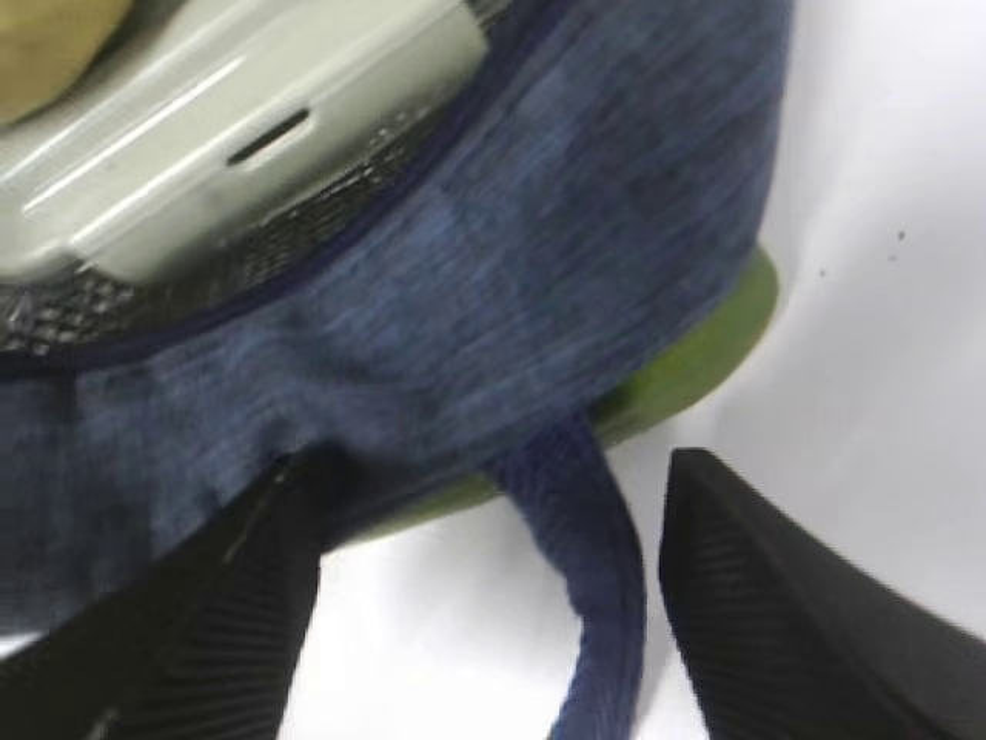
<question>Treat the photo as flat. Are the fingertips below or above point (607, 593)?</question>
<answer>Above.</answer>
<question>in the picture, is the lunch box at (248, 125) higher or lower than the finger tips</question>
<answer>Higher.</answer>
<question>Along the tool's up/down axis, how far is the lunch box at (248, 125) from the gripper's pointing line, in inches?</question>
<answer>2 in up.</answer>
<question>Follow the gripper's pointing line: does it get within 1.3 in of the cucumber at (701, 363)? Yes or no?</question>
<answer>No.</answer>
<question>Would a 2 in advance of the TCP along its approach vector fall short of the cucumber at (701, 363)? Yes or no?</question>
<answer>No.</answer>
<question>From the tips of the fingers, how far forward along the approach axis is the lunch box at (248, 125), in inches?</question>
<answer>Roughly 2 in.</answer>
